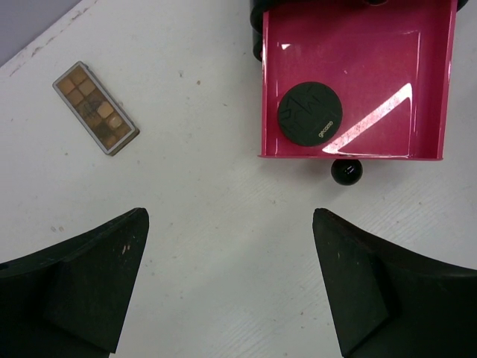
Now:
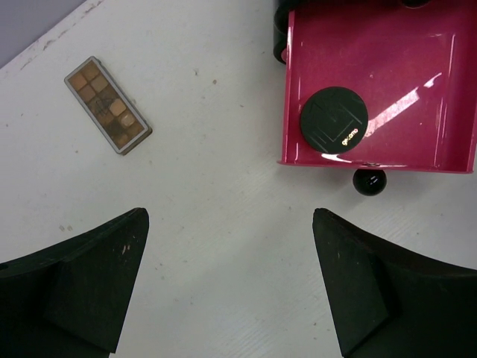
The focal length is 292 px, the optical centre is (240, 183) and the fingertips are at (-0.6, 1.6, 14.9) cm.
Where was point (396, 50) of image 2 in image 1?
[367, 46]
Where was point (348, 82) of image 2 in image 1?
[323, 77]
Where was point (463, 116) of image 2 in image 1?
[432, 107]
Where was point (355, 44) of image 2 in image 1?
[328, 42]
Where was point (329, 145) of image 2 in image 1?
[306, 137]
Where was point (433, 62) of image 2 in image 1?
[403, 57]
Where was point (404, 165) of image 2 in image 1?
[379, 155]
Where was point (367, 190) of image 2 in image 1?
[345, 179]
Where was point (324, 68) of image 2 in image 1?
[299, 65]
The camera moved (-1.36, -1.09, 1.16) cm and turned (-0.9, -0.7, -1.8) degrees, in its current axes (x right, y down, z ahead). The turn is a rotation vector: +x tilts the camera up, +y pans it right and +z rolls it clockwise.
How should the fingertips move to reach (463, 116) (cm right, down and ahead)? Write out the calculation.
In image 1: (432, 107)
Lens distortion: small
Without the rotation = (432, 107) rotated by (0.9, 0.7, 1.8) degrees = (440, 108)
Disparity in x = 440 − 463 = -23 px
Pixels from centre = 440 − 240 = 200 px
Depth = (focal length × move right − pixels from centre × move ahead) ÷ disparity = (292 × (-1.36) − 200 × 1.16) ÷ (-23) = (-397.12 − 232) ÷ (-23) = -629.12 ÷ (-23) = 27.4 cm
Right of the camera ≈ 21.3 cm
Down from the camera ≈ -6.3 cm
From the fingertips = (right, down, depth) − fingertips = (21.3, -6.3, 27.4) − (-0.6, 1.6, 14.9) = (21.9, -7.9, 12.5) cm
Is that point where the fingertips would close? no
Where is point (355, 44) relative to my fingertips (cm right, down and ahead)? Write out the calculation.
In image 1: (328, 42)
Lens distortion: small
Without the rotation = (328, 42) rotated by (0.9, 0.7, 1.8) degrees = (337, 39)
Disparity in x = 337 − 355 = -18 px
Pixels from centre = 337 − 240 = 97 px
Depth = (focal length × move right − pixels from centre × move ahead) ÷ disparity = (292 × (-1.36) − 97 × 1.16) ÷ (-18) = (-397.12 − 112.52) ÷ (-18) = -509.64 ÷ (-18) = 28.3 cm
Right of the camera = (x − centre x) × depth ÷ focal length = (355 − 240) × 28.3 ÷ 292 = 11.1 cm
Down from the camera = (y − centre y) × depth ÷ focal length = (44 − 183) × 28.3 ÷ 292 = -13.5 cm
From the fingertips = (right, down, depth) − fingertips = (11.1, -13.5, 28.3) − (-0.6, 1.6, 14.9) = (11.7, -15.1, 13.4) cm
Is that point where the fingertips would close? no
